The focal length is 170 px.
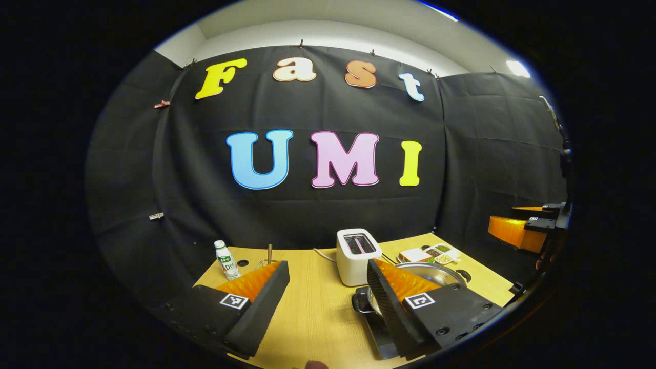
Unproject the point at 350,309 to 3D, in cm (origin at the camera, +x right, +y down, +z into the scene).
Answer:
(6.9, 40.7, 35.5)

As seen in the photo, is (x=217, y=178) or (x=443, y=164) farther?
(x=443, y=164)

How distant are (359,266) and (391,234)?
22.33 inches

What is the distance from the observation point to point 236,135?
0.689 meters

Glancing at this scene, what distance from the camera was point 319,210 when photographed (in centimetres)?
83.0

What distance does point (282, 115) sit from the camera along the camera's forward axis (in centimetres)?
72.2

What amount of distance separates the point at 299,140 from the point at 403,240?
0.772 m

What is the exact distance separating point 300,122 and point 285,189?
0.389 meters

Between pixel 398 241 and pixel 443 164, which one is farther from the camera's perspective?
pixel 443 164

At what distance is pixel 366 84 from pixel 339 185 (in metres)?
0.706

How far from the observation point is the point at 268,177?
755 mm

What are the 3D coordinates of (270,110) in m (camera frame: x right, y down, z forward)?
(-0.282, -0.443, 0.706)

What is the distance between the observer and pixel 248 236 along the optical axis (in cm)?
77.4

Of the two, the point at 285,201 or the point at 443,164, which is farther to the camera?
the point at 443,164

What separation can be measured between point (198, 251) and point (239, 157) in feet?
2.330

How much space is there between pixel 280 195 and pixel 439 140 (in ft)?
3.622

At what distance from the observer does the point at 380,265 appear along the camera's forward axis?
12.5 centimetres

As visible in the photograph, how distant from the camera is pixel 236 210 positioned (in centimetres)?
74.4

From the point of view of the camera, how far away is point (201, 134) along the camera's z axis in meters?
0.641

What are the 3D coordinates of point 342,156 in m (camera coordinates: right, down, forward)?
(0.076, -0.186, 0.810)

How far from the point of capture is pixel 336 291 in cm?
44.6
